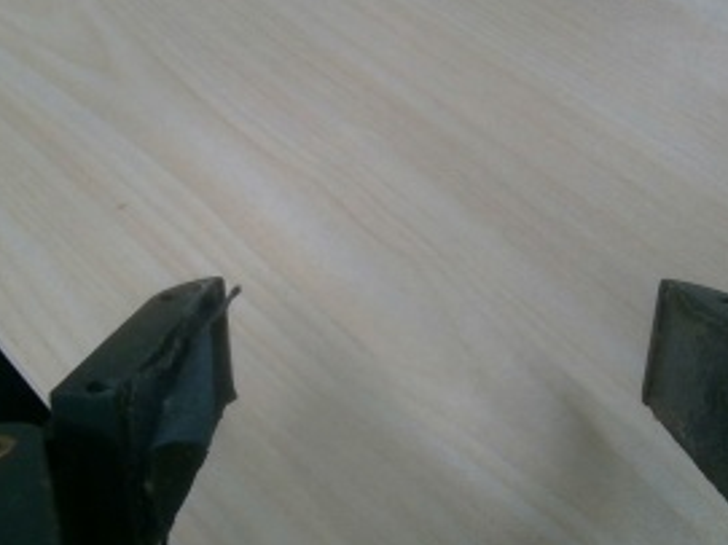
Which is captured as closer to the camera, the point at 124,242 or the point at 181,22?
the point at 124,242

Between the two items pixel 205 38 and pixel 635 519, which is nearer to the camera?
pixel 635 519

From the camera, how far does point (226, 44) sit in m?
0.165

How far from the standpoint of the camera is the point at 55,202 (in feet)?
0.467

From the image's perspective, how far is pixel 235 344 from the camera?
0.126 meters

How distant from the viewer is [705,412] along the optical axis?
0.266 ft

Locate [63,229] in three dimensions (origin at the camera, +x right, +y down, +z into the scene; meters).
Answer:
(-0.071, -0.010, 0.139)

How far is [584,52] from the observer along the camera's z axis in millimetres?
162

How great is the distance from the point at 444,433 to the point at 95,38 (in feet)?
0.470

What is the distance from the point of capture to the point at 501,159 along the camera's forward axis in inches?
5.76

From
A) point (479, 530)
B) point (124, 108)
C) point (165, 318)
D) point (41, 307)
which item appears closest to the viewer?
point (165, 318)

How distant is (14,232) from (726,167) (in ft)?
0.574

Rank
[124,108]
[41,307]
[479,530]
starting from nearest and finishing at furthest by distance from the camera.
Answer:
[479,530], [41,307], [124,108]

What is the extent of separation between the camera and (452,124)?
15.1cm

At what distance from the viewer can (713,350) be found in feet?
0.260

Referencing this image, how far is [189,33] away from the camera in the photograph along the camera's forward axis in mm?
166

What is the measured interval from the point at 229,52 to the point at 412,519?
12.9cm

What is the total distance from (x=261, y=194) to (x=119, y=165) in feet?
0.122

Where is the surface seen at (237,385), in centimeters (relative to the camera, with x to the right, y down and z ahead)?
(-2.6, 2.3, 12.2)

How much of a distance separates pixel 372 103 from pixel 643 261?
7.9 cm

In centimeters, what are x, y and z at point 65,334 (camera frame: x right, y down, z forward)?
(-6.4, 1.3, 12.8)

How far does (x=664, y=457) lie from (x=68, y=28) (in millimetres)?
187

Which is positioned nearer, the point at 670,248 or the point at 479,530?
the point at 479,530
